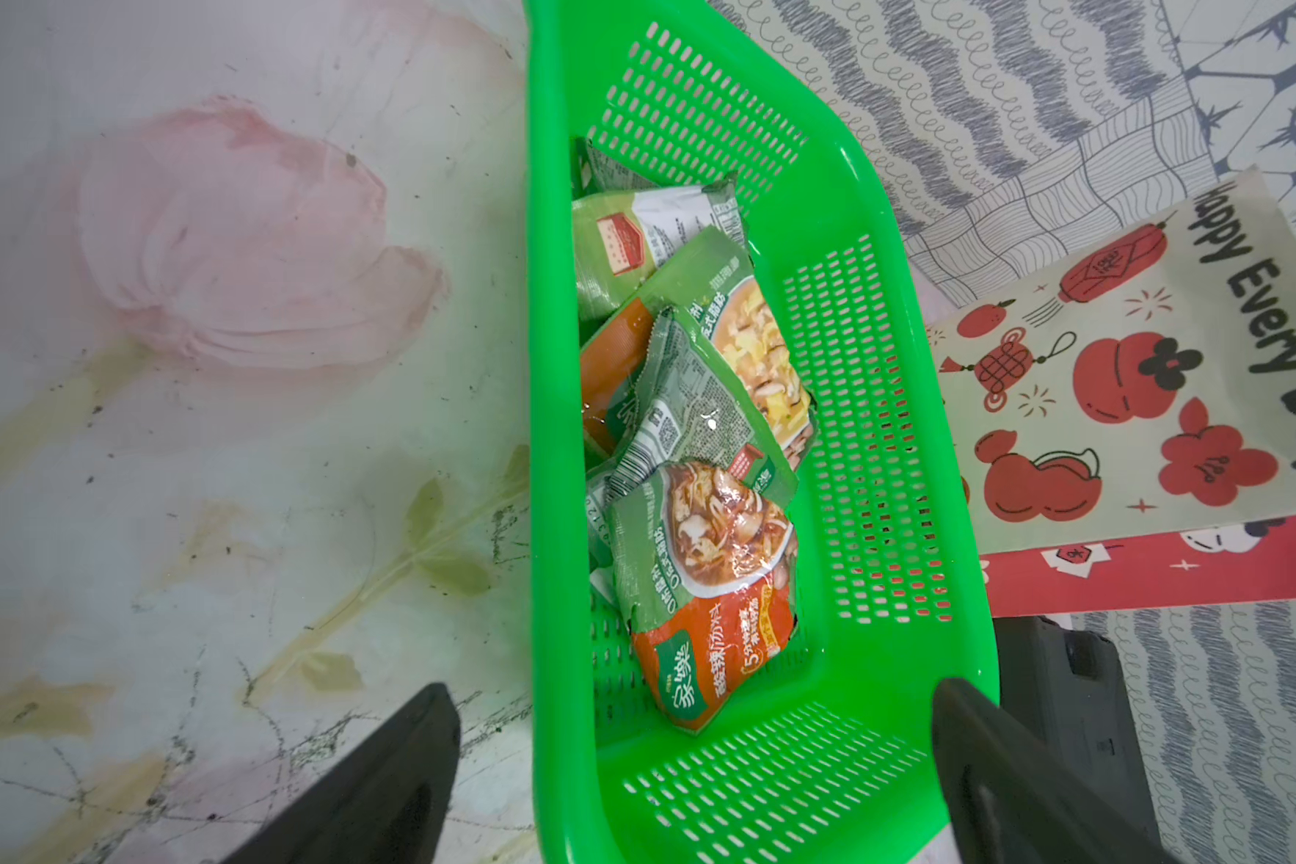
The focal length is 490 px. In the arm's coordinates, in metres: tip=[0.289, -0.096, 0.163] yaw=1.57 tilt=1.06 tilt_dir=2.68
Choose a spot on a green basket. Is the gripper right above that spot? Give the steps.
Green basket: at (800, 790)
Spot straight below the gripper: (585, 699)
Offset right in the image ≈ 0.122 m
Offset up in the image ≈ -0.037 m
Image right, in the arm's axes = (cos(yaw), sin(yaw)) = (cos(1.57), sin(1.57)) = (0.001, 1.000)
Image up, in the arm's axes = (-sin(yaw), cos(yaw)) = (-1.000, 0.001)
Move = offset right × image right + offset up × image up = 0.122 × (0.001, 1.000) + (-0.037) × (-1.000, 0.001) = (0.037, 0.122) m
Goal = tip + move = (0.289, -0.096) + (0.037, 0.122) = (0.326, 0.026) m
Length of the move = √(0.037² + 0.122²) = 0.127 m
Lined up (within 0.02 m)? 0.127 ≥ 0.02, so no
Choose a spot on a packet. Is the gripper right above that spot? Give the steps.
Packet: at (701, 539)
Spot straight below the gripper: (585, 699)
Offset right in the image ≈ 0.074 m
Offset up in the image ≈ 0.057 m
Image right, in the arm's axes = (cos(yaw), sin(yaw)) = (cos(1.57), sin(1.57)) = (0.001, 1.000)
Image up, in the arm's axes = (-sin(yaw), cos(yaw)) = (-1.000, 0.001)
Move = offset right × image right + offset up × image up = 0.074 × (0.001, 1.000) + 0.057 × (-1.000, 0.001) = (-0.057, 0.074) m
Goal = tip + move = (0.289, -0.096) + (-0.057, 0.074) = (0.232, -0.022) m
Length of the move = √((-0.057)² + 0.074²) = 0.093 m
Lined up (within 0.02 m)? 0.093 ≥ 0.02, so no
